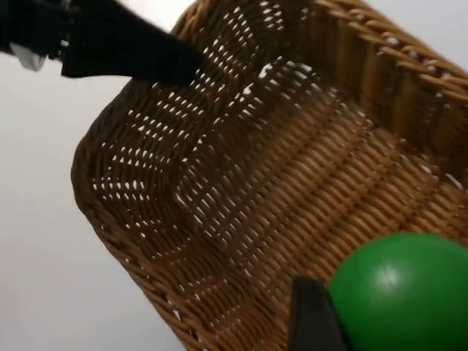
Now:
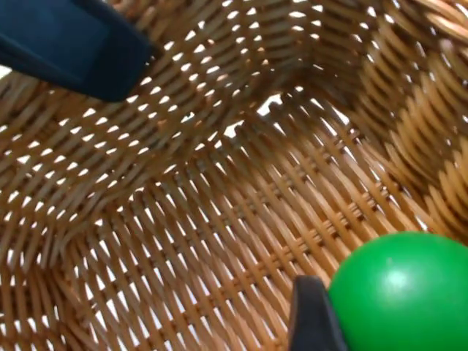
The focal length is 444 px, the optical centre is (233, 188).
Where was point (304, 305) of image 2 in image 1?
on the gripper
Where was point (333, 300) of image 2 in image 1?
on the gripper
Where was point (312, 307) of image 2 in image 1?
on the gripper
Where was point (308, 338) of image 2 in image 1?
on the gripper
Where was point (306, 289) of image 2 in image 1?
on the gripper
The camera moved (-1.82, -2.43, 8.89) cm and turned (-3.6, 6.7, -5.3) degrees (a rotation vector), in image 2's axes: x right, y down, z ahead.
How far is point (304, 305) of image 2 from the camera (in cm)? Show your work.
Match in image 1: it moves with the camera, so can't triangulate
Estimated depth ≈ 10.0 cm
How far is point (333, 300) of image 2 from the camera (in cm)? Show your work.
Match in image 1: it moves with the camera, so can't triangulate
Estimated depth ≈ 10.4 cm
